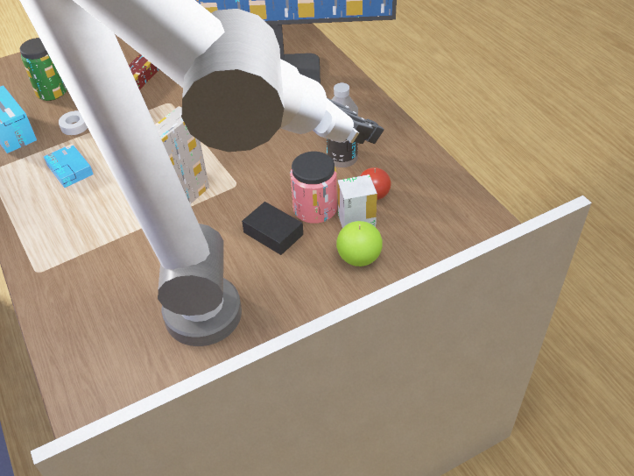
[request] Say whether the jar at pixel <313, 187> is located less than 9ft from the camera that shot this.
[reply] yep
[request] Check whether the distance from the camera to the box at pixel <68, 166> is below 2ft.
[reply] nope
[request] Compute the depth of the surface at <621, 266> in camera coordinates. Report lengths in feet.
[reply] Around 6.9ft.
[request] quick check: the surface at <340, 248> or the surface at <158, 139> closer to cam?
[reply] Should be the surface at <158, 139>.
